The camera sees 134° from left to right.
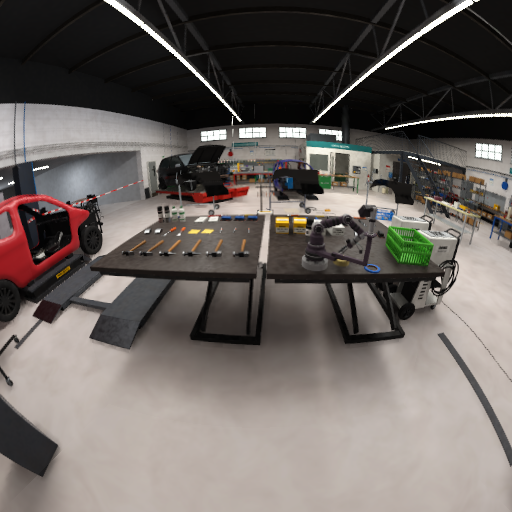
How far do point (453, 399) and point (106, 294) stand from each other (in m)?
4.013

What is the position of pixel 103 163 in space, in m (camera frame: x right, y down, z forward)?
(-8.796, -5.335, 9.679)

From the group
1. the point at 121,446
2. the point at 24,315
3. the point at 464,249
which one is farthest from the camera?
the point at 464,249

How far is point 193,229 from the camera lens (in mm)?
2156

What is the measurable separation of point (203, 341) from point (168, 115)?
1480.3cm

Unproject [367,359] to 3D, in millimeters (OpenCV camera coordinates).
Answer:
(957, 889, 1564)

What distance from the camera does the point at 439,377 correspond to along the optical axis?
1.196 m

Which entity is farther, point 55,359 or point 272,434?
point 55,359

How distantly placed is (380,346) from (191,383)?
1.668 metres

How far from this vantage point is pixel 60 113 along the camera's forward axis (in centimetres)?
395.3

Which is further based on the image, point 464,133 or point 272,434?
point 464,133

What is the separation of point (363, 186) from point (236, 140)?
9.710m

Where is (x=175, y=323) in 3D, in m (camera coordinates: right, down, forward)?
(-0.830, 0.696, 2.078)

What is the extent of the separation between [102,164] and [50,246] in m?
9.551

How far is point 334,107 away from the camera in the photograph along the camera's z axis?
13027 mm

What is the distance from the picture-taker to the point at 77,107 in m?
4.586

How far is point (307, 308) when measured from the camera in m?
2.279

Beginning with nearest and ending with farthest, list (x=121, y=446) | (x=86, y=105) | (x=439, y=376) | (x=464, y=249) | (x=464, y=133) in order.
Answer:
(x=121, y=446)
(x=439, y=376)
(x=464, y=249)
(x=86, y=105)
(x=464, y=133)

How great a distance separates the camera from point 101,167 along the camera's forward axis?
32.088ft

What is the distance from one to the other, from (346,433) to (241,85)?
44.055 feet

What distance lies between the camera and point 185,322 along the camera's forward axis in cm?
209.9

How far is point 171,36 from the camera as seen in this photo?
3.874 meters
